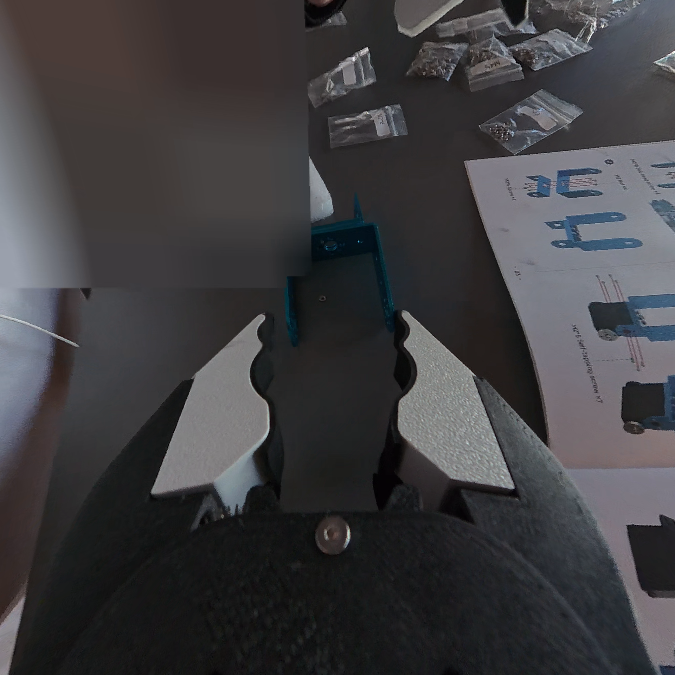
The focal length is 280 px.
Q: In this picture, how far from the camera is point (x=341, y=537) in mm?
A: about 52 millimetres
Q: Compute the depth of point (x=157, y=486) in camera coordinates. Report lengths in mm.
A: about 62 millimetres
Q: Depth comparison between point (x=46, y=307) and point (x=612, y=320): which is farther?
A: point (x=46, y=307)
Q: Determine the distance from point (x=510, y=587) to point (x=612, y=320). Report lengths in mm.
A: about 158 millimetres
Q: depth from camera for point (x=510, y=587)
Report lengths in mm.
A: about 44 millimetres
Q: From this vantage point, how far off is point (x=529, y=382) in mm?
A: about 146 millimetres
